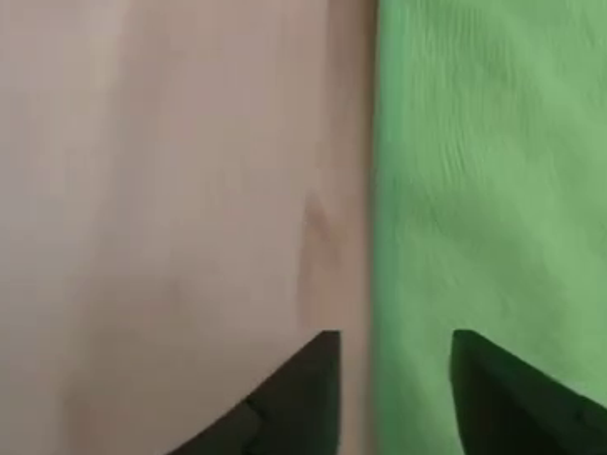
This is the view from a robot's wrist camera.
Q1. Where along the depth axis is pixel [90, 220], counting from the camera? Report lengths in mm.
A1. 117 mm

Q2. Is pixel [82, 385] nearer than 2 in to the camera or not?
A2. no

